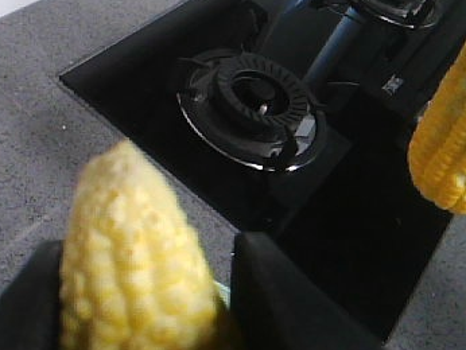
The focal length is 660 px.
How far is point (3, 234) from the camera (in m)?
0.555
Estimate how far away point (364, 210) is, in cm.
69.8
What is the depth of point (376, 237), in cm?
67.6
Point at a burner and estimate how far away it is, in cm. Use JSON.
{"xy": [241, 101], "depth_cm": 71.6}
